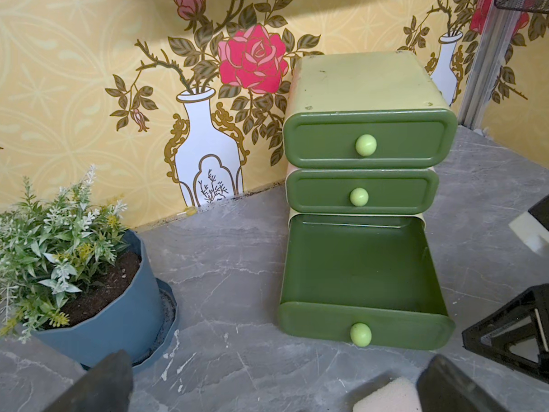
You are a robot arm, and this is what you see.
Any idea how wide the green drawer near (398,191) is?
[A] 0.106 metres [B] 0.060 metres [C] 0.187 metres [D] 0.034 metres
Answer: [B]
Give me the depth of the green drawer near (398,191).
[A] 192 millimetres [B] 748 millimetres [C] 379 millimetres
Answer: [C]
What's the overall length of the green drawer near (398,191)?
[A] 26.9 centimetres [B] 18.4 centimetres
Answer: [B]
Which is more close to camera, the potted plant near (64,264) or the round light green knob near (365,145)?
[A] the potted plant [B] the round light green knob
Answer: [A]
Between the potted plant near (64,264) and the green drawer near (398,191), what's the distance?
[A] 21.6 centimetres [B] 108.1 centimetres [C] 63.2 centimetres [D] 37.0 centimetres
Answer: [D]
